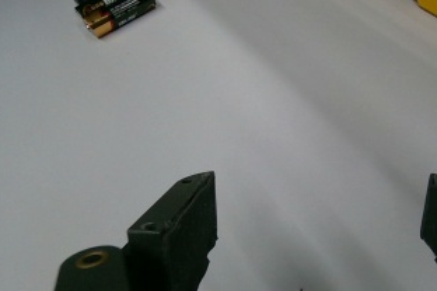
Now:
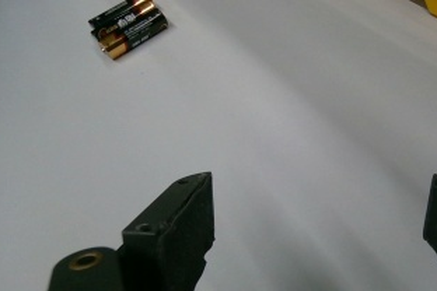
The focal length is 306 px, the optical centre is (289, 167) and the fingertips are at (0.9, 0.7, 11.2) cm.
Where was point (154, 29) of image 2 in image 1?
[142, 9]
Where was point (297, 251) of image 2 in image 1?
[291, 249]
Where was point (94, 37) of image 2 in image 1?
[78, 13]
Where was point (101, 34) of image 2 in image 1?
[86, 10]
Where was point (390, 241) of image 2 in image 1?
[385, 240]
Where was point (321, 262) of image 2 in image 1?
[315, 261]
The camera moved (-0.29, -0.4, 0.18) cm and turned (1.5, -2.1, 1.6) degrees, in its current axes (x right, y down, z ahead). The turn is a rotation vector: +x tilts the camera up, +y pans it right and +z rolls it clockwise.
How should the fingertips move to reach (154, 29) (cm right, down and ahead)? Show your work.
In image 1: (142, 9)
Lens distortion: small
With the camera's turn undone = (142, 9) rotated by (-1.5, 2.1, -1.6) degrees = (153, 25)
Shift in y = 25 - 29 = -4 px, too small to triangulate
Depth by eye ≈ 22.6 cm
Right of the camera ≈ -10.1 cm
Down from the camera ≈ -10.3 cm
From the fingertips = (right, down, depth) - fingertips = (-10.1, -10.3, 22.6) - (0.9, 0.7, 11.2) = (-11.0, -11.0, 11.4) cm
Between the fingers? no
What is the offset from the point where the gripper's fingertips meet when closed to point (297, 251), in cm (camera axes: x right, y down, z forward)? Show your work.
In image 1: (291, 249)
Lens distortion: small
With the camera's turn undone = (291, 249) rotated by (-1.5, 2.1, -1.6) degrees = (305, 257)
Shift in x = 305 - 297 = 8 px, too small to triangulate
Depth by eye ≈ 13.3 cm
Right of the camera = (x - centre x) · depth / focal length = (297 - 289) · 13.3 / 306 = 0.3 cm
Down from the camera = (y - centre y) · depth / focal length = (251 - 167) · 13.3 / 306 = 3.7 cm
From the fingertips = (right, down, depth) - fingertips = (0.3, 3.7, 13.3) - (0.9, 0.7, 11.2) = (-0.6, 3.0, 2.1) cm
Between the fingers? no
